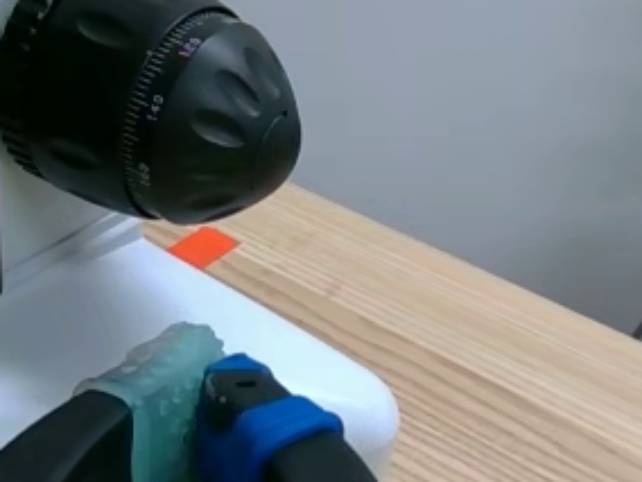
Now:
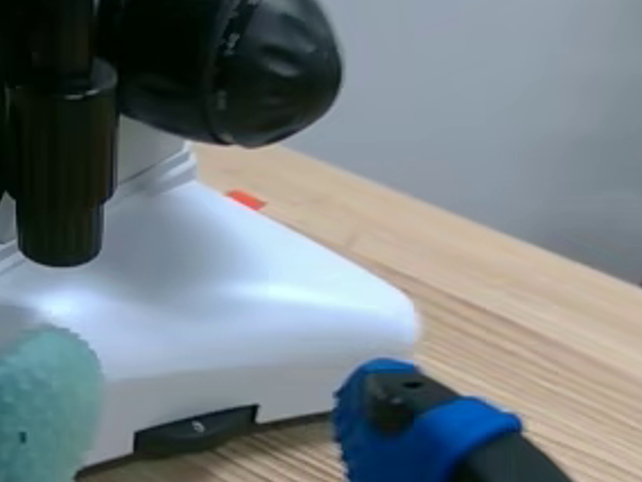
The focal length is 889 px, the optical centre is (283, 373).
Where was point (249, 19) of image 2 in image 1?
[178, 77]
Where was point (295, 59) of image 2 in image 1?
[234, 127]
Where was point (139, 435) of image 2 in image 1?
out of view
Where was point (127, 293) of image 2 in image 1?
[39, 391]
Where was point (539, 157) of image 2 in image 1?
[553, 162]
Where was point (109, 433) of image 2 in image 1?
out of view
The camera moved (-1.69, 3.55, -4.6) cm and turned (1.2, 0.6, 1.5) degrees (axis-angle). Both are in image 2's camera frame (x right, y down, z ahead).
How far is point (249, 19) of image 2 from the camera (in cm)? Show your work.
Same point in image 1: (178, 77)
Lens distortion: small
Without the rotation = (178, 77) rotated by (-1.2, -0.6, -1.5) degrees = (162, 100)
Disparity in x = 162 − 249 = -87 px
Pixels from centre = 162 − 283 = -121 px
Depth = (focal length × move right − pixels from centre × move ahead) / disparity = (889 × (-1.69) − (-121) × (-4.6)) / (-87) = (-1502.41 − 556.6) / (-87) = -2059.01 / (-87) = 23.7 cm
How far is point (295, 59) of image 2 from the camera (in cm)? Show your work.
Same point in image 1: (234, 127)
Lens distortion: small
Without the rotation = (234, 127) rotated by (-1.2, -0.6, -1.5) degrees = (219, 148)
Disparity in y = 148 − 59 = 89 px
Pixels from centre = 148 − 373 = -225 px
Depth = (focal length × move down − pixels from centre × move ahead) / disparity = (889 × 3.55 − (-225) × (-4.6)) / 89 = (3155.95 − 1035) / 89 = 2120.95 / 89 = 23.8 cm
